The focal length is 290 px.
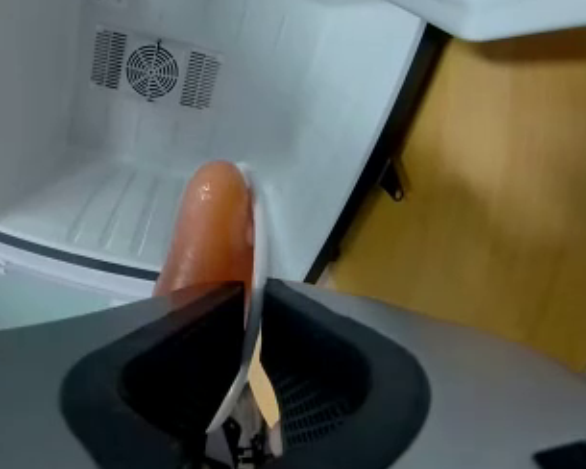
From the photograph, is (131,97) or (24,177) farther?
(131,97)

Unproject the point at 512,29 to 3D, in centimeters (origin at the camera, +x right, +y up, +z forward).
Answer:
(12.9, 10.2, 11.8)

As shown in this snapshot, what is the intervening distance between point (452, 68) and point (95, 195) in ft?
1.559

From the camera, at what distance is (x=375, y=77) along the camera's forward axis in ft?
0.879

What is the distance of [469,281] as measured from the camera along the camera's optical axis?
235 mm

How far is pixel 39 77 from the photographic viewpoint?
247 millimetres

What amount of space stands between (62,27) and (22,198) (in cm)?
24.1

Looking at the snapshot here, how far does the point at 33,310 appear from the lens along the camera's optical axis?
1.253 meters

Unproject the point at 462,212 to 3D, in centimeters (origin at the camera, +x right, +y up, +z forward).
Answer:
(14.8, 1.2, 24.4)

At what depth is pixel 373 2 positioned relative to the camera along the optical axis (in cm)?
25.4

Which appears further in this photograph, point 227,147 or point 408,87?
point 227,147

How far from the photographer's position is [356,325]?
0.283 feet

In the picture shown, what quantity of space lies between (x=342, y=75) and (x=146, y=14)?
0.296 metres

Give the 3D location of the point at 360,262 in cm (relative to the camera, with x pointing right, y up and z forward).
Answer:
(8.2, -3.6, 36.9)

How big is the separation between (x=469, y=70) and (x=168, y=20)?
391mm

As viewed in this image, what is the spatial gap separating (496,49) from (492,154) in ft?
0.305

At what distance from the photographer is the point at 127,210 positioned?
0.374 metres

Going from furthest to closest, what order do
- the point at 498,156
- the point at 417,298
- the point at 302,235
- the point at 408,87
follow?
the point at 302,235 → the point at 417,298 → the point at 408,87 → the point at 498,156

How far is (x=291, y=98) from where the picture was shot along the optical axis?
43.4 centimetres

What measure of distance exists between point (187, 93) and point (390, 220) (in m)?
0.344

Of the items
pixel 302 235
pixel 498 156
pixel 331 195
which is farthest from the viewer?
pixel 302 235

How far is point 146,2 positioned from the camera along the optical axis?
284 millimetres

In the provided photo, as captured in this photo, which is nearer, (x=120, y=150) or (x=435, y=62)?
(x=435, y=62)
